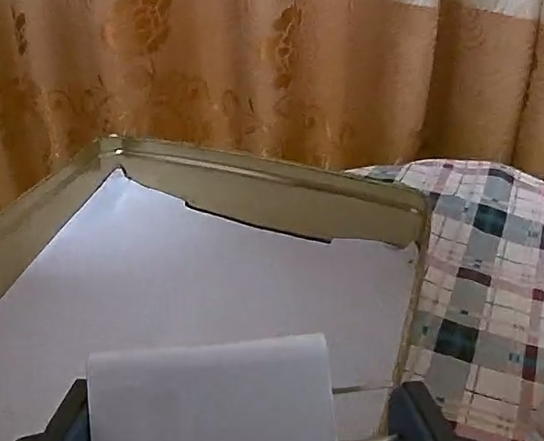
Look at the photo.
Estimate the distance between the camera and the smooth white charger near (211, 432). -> approximately 9.6 cm
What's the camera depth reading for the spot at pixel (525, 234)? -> approximately 30.9 cm
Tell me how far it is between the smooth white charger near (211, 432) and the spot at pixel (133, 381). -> approximately 2.0 cm
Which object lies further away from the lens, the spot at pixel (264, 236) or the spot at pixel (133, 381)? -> the spot at pixel (264, 236)
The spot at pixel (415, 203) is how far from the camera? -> approximately 25.0 cm
